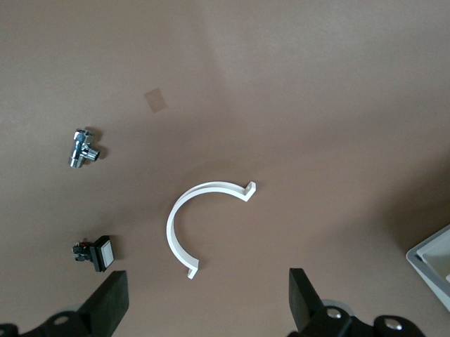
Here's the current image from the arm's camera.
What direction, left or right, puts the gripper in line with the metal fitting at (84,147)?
left
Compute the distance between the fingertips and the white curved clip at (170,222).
approx. 273 millimetres
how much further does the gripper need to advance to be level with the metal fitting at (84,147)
approx. 236 millimetres
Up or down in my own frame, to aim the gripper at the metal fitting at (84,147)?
up
